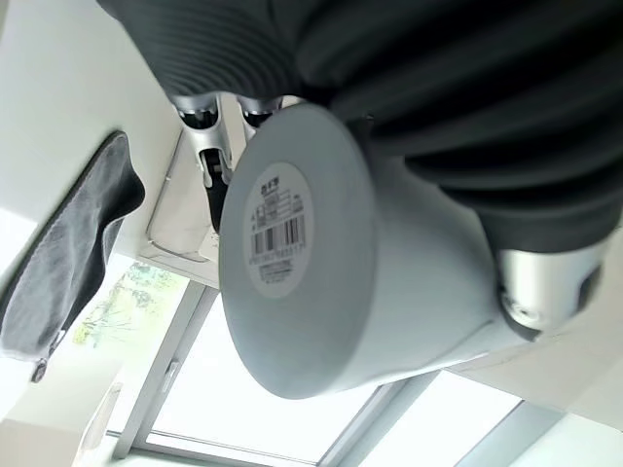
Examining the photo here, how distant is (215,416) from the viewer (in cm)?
156.8

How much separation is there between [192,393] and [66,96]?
1533 millimetres

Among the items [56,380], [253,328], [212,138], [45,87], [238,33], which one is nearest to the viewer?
[238,33]

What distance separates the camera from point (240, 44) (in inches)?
2.71

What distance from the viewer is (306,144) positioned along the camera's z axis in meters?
0.080

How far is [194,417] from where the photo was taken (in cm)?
154.8

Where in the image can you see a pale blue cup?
(331,264)

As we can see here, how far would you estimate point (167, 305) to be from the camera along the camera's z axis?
1169mm

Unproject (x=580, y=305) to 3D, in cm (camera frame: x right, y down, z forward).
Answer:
(6.9, 1.5, 7.9)

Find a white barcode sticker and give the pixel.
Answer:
[277, 224]

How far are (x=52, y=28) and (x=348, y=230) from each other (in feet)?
0.892

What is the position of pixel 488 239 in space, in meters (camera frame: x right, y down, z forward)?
(0.045, -0.003, 0.080)

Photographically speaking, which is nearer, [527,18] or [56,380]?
[527,18]

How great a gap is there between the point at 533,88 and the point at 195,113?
11.0 centimetres

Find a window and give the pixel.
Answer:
(235, 390)

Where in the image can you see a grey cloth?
[79,253]

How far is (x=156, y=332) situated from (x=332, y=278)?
134.9 centimetres

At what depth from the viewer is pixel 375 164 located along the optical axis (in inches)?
2.67

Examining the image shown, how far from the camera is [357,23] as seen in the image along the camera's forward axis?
48 millimetres

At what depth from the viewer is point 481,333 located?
93 mm

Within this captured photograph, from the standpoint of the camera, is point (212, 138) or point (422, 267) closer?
point (422, 267)

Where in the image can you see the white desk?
(58, 117)
